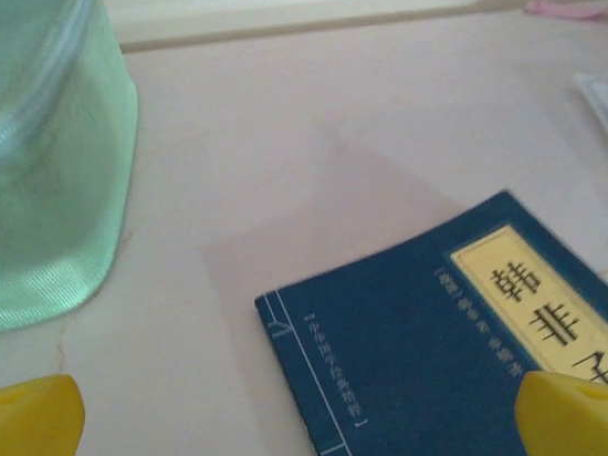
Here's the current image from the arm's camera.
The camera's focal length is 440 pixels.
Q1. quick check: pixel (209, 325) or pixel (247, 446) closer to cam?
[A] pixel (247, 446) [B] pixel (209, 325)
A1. [A]

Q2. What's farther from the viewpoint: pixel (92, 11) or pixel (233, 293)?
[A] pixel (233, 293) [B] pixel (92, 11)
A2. [B]

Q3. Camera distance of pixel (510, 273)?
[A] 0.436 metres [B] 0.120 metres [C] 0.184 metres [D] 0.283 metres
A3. [C]

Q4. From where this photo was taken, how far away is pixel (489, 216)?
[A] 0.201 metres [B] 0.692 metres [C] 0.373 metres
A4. [A]

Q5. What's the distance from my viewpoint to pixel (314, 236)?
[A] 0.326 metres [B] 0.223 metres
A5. [B]

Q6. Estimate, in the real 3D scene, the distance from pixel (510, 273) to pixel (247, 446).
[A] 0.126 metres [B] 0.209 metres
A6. [A]

